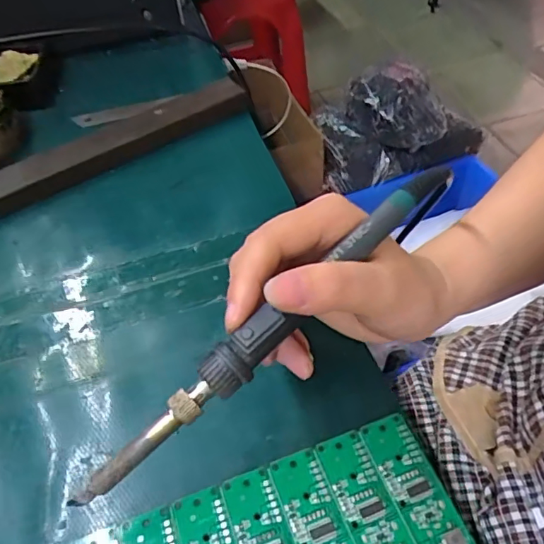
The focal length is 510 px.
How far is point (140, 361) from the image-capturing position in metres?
0.27

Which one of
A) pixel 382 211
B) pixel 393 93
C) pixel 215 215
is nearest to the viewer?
pixel 382 211

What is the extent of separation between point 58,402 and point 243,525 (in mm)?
115

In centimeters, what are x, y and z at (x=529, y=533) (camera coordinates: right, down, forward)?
(14.3, 14.6, 28.1)

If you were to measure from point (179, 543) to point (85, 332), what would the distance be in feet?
0.42

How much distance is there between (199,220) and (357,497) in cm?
20.1

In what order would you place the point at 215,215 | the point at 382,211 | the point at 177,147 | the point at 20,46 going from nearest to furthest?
1. the point at 382,211
2. the point at 215,215
3. the point at 177,147
4. the point at 20,46

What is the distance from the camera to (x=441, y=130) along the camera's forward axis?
1.04 metres

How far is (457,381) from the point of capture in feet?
1.23

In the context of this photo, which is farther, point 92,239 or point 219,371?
point 92,239

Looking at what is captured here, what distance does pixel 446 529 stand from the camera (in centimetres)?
19.9

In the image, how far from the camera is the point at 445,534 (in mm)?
198

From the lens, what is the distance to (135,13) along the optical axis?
0.46 metres

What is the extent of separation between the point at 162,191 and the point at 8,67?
0.639ft

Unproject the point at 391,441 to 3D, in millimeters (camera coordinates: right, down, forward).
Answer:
(52, 75, 223)

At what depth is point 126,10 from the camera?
0.45 m

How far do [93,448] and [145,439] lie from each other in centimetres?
6.8

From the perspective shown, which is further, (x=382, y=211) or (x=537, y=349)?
(x=537, y=349)

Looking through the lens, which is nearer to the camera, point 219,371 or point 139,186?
point 219,371

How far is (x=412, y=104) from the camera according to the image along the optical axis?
101.4cm

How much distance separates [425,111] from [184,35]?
0.67m

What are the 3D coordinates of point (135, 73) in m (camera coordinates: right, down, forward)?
(-0.133, -0.193, 0.491)

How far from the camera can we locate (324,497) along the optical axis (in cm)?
21.0
